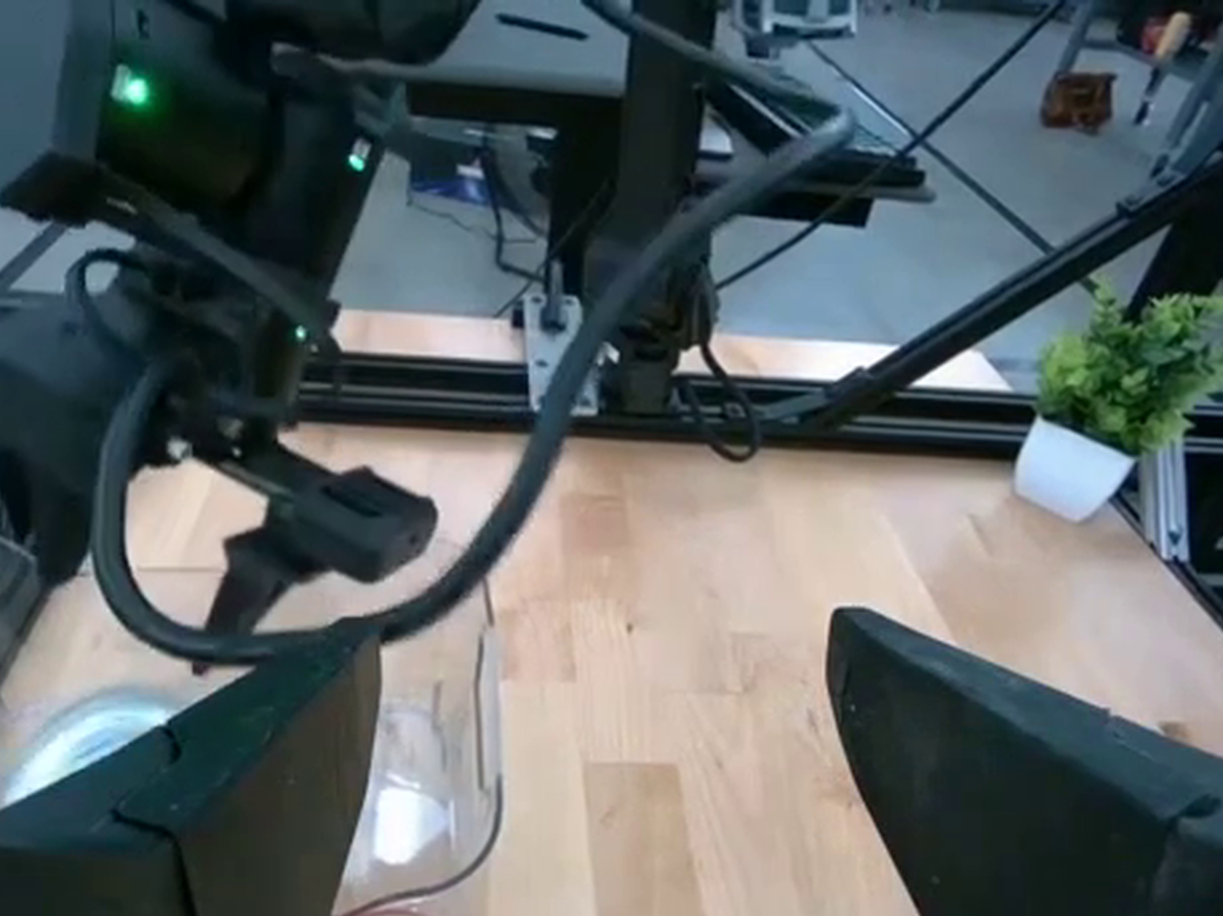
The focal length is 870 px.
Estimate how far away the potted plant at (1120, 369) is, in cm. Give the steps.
Physical size ≈ 8.6 cm
Endpoints: (1088, 329), (1173, 436)
Size in the image = √((1173 − 1088)² + (436 − 329)²) = 137 px
Depth = focal length × physical size ÷ size in the image = 870 × 8.6 ÷ 137 = 54.6 cm
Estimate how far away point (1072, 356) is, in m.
0.57
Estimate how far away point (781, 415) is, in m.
0.65
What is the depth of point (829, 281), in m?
2.87
